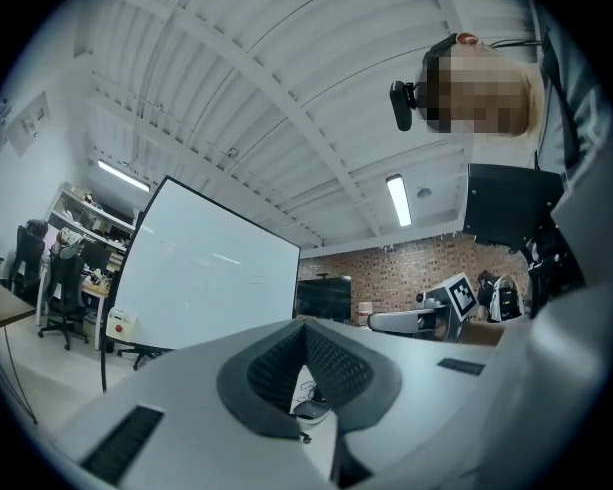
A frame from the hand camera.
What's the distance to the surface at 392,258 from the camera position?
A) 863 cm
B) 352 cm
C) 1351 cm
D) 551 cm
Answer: B
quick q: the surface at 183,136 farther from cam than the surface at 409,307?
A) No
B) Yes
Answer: A
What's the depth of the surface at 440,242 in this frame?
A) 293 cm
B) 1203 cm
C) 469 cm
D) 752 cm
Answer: A
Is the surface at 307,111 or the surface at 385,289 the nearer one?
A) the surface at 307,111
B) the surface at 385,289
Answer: A
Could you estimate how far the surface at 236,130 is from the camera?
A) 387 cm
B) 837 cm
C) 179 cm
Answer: C
